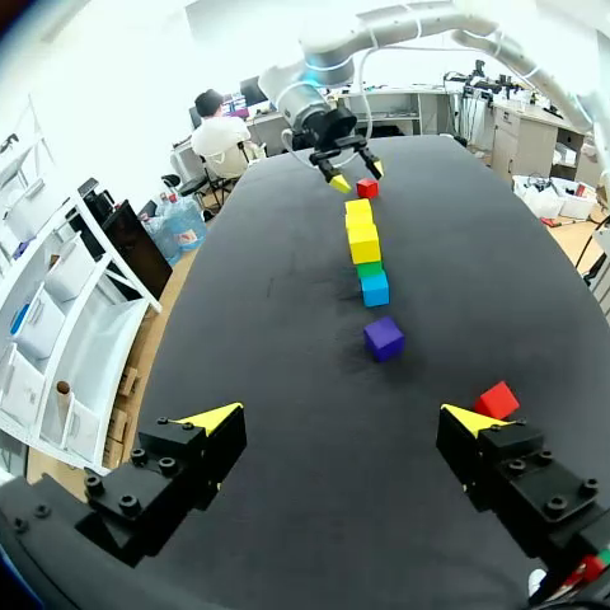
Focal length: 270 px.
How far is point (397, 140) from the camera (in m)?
0.72
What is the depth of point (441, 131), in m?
2.33
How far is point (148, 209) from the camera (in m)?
1.76
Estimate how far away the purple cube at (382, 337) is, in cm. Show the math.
Physical span ~ 4.0 cm
Opposite edges: (375, 322), (392, 356)
Span in the image = sqrt((392 - 375)**2 + (356 - 322)**2) = 38 px
Distance = focal length * physical span / span in the image = 270 * 4.0 / 38 = 28.4 cm
